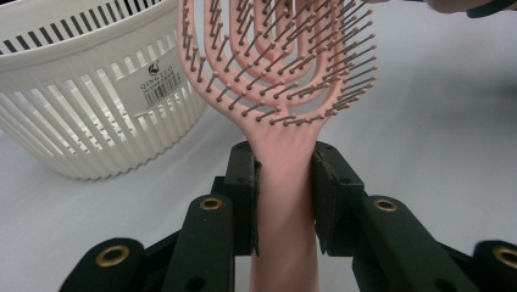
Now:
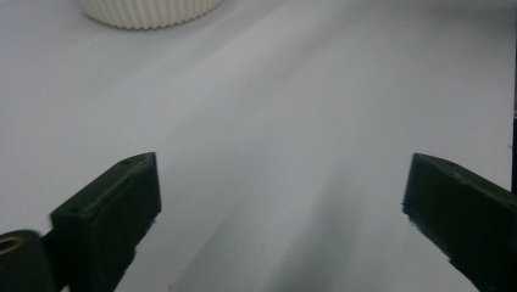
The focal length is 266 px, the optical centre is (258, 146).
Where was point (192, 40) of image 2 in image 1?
[162, 186]
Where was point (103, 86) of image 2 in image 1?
[49, 277]
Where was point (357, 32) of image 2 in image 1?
[359, 146]
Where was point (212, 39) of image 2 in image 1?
[185, 182]
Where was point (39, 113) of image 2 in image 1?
out of view
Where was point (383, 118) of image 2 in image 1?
out of view
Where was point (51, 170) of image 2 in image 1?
out of view
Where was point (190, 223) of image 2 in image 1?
out of view
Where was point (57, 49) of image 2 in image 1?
[14, 216]
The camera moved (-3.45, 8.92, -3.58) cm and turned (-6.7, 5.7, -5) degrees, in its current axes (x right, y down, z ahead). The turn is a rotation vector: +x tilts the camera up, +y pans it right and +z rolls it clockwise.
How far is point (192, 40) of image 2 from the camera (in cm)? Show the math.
Match in image 1: (162, 186)
Lens distortion: small
With the camera's turn undone = (162, 186) rotated by (6.7, -5.7, 5) degrees = (130, 146)
Parallax in y = 146 - 40 = 106 px
Pixels from centre = 146 - 146 = 0 px
Depth = (focal length * move down - pixels from centre * move ahead) / parallax = (266 * 8.92 - 0 * (-3.58)) / 106 = (2372.72 - 0) / 106 = 2372.72 / 106 = 22.4 cm
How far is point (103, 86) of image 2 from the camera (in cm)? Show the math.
Match in image 1: (49, 277)
Lens distortion: small
With the camera's turn undone = (49, 277) rotated by (6.7, -5.7, 5) degrees = (4, 230)
Parallax in y = 230 - 86 = 144 px
Pixels from centre = 230 - 146 = 84 px
Depth = (focal length * move down - pixels from centre * move ahead) / parallax = (266 * 8.92 - 84 * (-3.58)) / 144 = (2372.72 - (-300.72)) / 144 = 2673.44 / 144 = 18.6 cm
